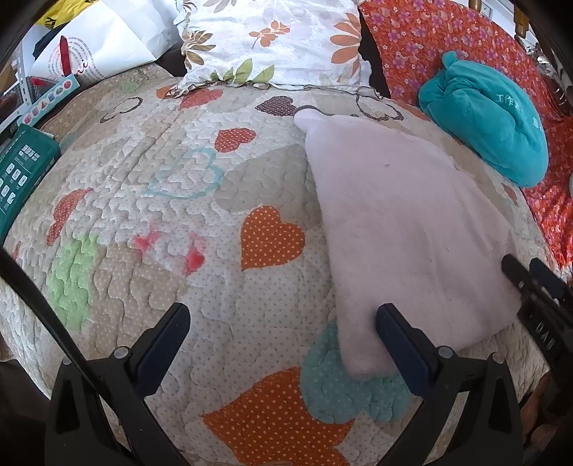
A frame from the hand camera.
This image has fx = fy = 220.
depth difference (point [197, 257] farther than point [418, 285]): 0.043 m
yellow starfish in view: no
the heart-patterned quilt at pixel [178, 222] observed depth: 0.179 m
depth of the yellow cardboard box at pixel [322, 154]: not found
point [147, 299]/point [208, 199] closer to camera: point [147, 299]
